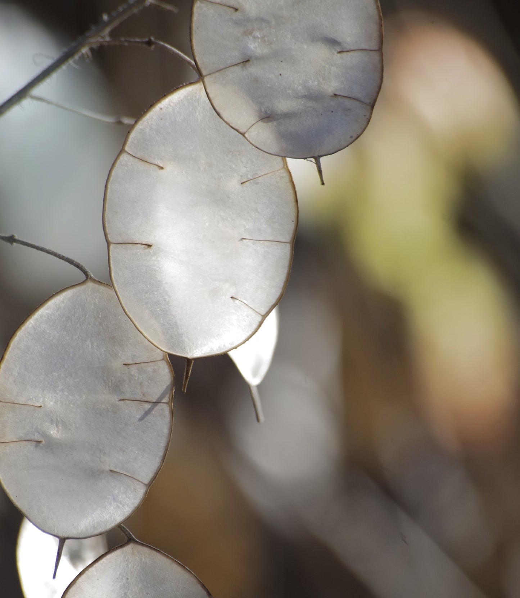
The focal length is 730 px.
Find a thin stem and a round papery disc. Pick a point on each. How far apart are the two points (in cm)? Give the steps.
Thin stem: at (147, 43), depth ~ 11.7 cm
Round papery disc: at (198, 228), depth ~ 10.2 cm
Difference across the image ~ 3.3 cm
Depth difference = 11.7 - 10.2 = 1.5 cm
Straight-line distance = sqrt(difference across the image**2 + depth difference**2) = sqrt(3.3**2 + 1.5**2) = 3.6 cm
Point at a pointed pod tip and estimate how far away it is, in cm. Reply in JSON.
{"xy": [58, 555], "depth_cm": 10.1}
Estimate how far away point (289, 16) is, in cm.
9.6
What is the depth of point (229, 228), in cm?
10.2
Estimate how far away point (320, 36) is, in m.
0.095
